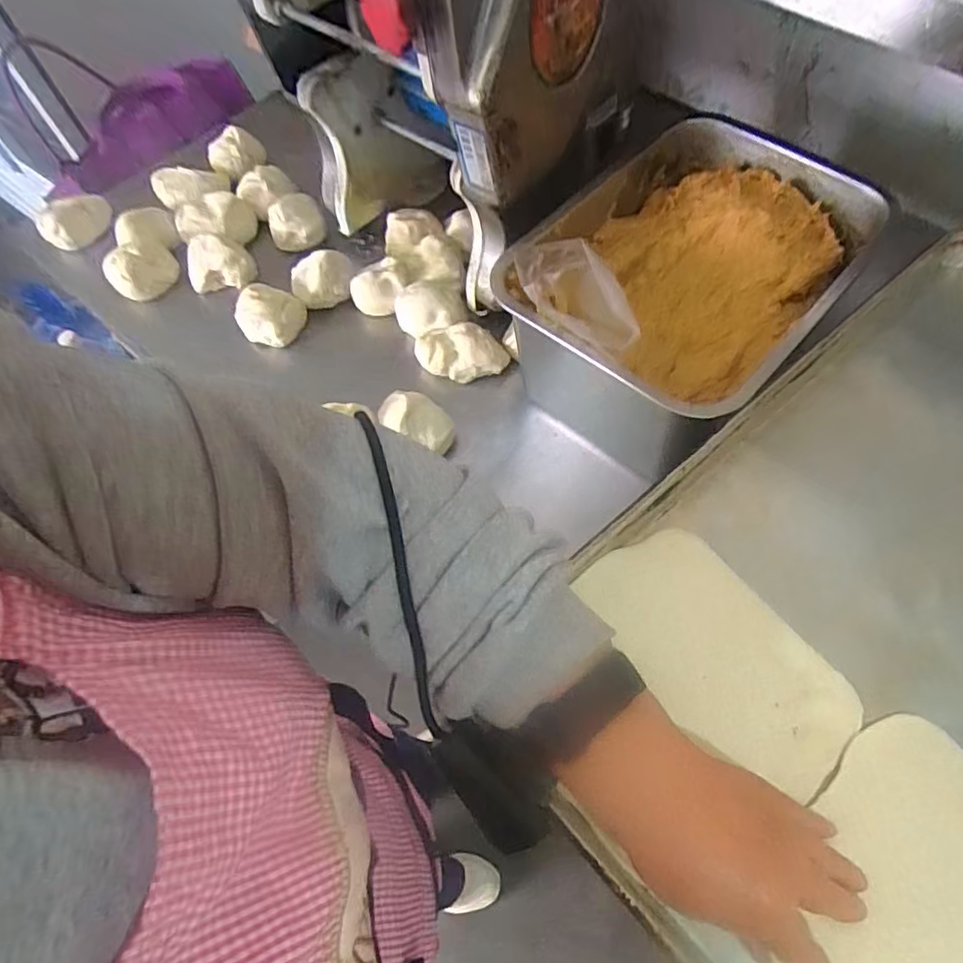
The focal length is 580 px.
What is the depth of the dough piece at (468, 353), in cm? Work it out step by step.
Edge pixels: (419, 364), (502, 345)
Actual size ≈ 9.8 cm
Size in pixels = √((502 − 419)² + (364 − 345)²) = 85 px
Distance = focal length × actual size ÷ size in pixels = 580 × 9.8 ÷ 85 = 66.9 cm
